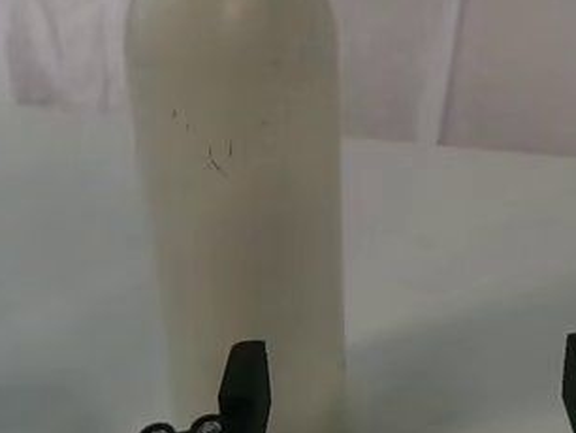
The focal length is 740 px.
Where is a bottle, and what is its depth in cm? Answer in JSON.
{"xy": [228, 19], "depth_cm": 20.6}
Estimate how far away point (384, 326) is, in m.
0.35
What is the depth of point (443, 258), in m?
0.41
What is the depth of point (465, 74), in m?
0.60
